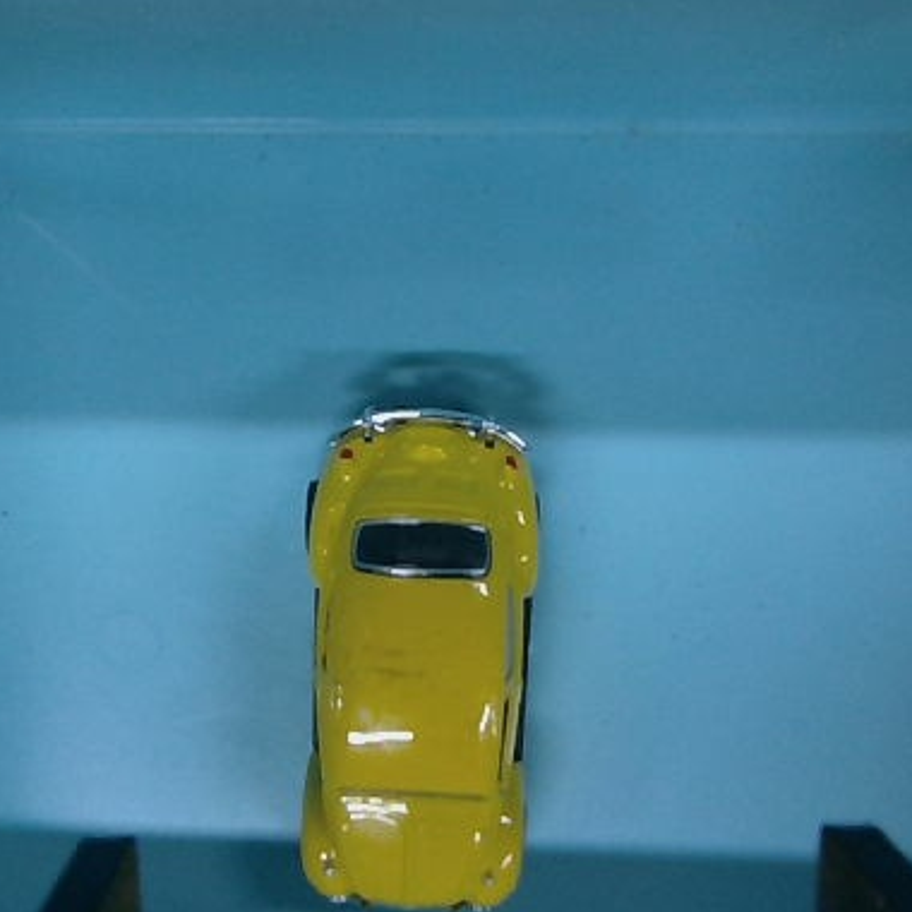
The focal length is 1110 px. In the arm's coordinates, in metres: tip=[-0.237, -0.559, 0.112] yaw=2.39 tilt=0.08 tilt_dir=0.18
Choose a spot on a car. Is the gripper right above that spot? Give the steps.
Car: pixel (423, 500)
Going straight down, the gripper lands at: (467, 725)
Error right in the picture ≈ -0.008 m
Error up in the picture ≈ 0.043 m
Picture right, in the arm's axes = (cos(yaw), sin(yaw)) = (cos(2.39), sin(2.39)) = (-0.731, 0.683)
Picture up, in the arm's axes = (-sin(yaw), cos(yaw)) = (-0.683, -0.731)
Move = error right × picture right + error up × picture up = -0.008 × (-0.731, 0.683) + 0.043 × (-0.683, -0.731) = (-0.024, -0.037) m
Target = tip + move = (-0.237, -0.559) + (-0.024, -0.037) = (-0.261, -0.596) m
Length of the move = √((-0.024)² + (-0.037)²) = 0.044 m
Lined up (within 0.02 m)? 0.044 ≥ 0.02, so no
